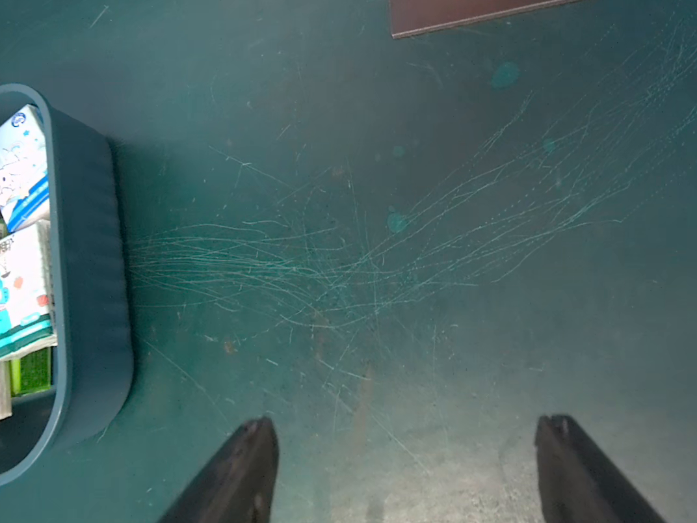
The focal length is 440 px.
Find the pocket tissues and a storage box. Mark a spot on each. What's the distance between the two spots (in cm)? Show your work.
Pocket tissues: at (19, 293), depth: about 28.5 cm
Storage box: at (96, 265), depth: about 30.3 cm
Difference across the image: about 4.1 cm
Depth difference = 30.3 - 28.5 = 1.8 cm
Total distance = sqrt(difference across the image^2 + depth difference^2) = sqrt(4.1^2 + 1.8^2) = 4.5 cm
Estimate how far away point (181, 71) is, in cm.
36.3
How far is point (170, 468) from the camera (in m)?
0.292
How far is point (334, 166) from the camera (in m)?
0.312
